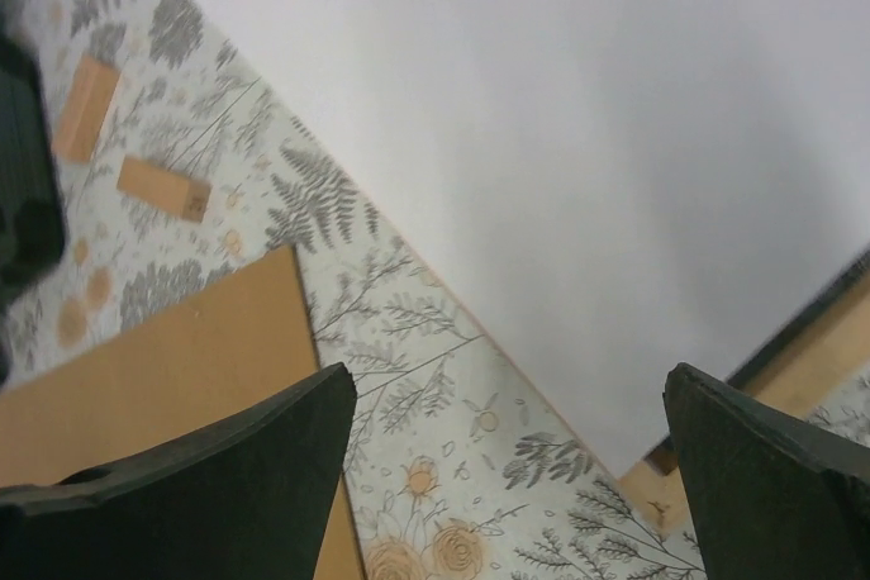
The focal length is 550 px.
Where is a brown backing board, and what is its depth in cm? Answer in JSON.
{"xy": [219, 351], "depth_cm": 32.9}
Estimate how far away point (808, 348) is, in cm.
18.5
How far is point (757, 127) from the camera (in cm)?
21.3
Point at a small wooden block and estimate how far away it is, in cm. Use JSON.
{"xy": [96, 76], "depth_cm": 39.0}
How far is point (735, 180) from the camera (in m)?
0.216
